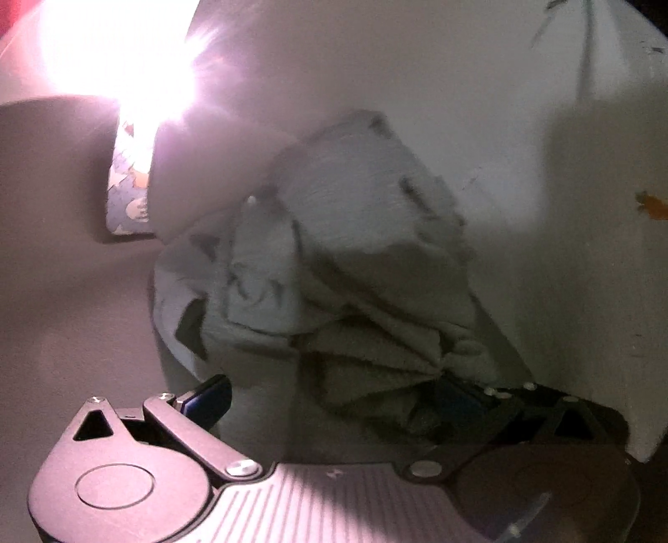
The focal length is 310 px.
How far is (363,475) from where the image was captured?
2.36 inches

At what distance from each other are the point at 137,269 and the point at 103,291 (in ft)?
0.081

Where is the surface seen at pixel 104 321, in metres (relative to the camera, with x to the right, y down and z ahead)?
(-0.115, 0.009, 0.124)

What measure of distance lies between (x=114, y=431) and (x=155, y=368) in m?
0.069

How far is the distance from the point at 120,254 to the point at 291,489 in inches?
6.31

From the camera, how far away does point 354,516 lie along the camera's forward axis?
47 millimetres

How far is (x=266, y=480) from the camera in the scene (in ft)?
0.187

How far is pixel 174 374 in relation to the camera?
13.1 centimetres

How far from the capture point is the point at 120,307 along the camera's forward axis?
13.3 centimetres

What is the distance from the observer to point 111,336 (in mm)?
123

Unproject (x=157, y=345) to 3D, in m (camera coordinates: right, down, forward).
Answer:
(-0.088, 0.021, 0.134)

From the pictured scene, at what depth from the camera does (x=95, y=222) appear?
0.144 m

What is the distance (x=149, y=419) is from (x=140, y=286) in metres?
0.094

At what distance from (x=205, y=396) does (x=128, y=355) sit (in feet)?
0.181

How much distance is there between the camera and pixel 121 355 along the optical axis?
0.397 feet

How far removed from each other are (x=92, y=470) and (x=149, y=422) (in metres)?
0.033

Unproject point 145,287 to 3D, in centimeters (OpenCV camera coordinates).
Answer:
(-10.3, -0.9, 14.7)

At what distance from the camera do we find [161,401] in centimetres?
8.6
